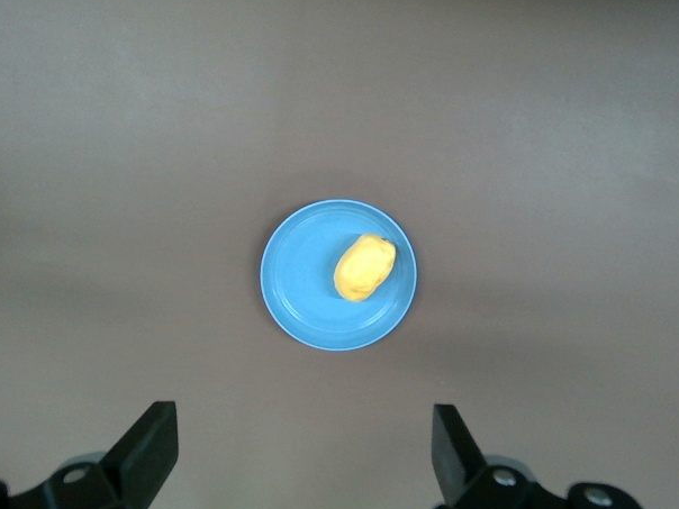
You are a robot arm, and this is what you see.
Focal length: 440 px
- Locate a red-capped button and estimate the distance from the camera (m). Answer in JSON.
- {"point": null, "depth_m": null}
- Any plate in view? Answer in JSON.
- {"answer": true}
- Estimate the distance between the camera and the surface at (178,369). [m] Answer in JSON.
- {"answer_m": 0.594}
- Check whether the camera can see a potato. Answer in JSON.
- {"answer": true}
